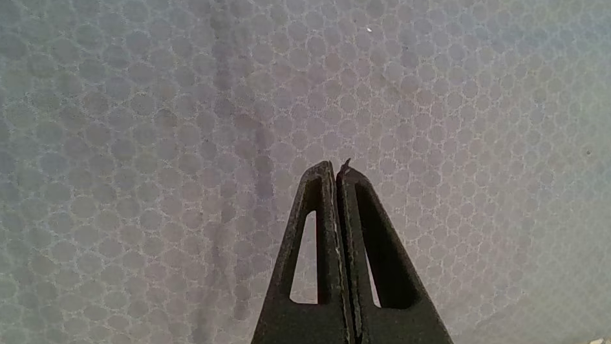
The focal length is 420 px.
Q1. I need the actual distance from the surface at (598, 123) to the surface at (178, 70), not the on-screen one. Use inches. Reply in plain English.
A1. Roughly 9.3 in in a straight line.

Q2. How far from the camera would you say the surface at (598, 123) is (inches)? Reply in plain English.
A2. About 9.7 in from the camera.

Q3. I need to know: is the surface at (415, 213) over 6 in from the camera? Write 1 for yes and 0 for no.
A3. 1

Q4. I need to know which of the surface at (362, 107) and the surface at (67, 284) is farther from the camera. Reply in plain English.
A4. The surface at (362, 107), I'd say.

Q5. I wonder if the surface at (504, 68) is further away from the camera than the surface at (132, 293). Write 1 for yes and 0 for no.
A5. 1

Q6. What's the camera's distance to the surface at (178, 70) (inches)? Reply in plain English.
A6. Its depth is about 6.2 in.

